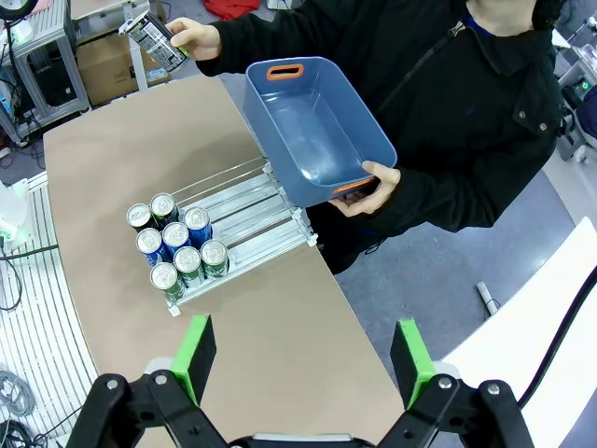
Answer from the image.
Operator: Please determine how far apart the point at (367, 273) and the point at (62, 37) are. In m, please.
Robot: 2.11 meters
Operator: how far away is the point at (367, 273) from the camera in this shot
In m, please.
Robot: 1.80 meters
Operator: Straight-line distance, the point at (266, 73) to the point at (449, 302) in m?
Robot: 1.73 meters
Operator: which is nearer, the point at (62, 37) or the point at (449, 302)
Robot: the point at (62, 37)
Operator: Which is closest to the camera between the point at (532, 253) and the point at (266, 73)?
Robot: the point at (266, 73)
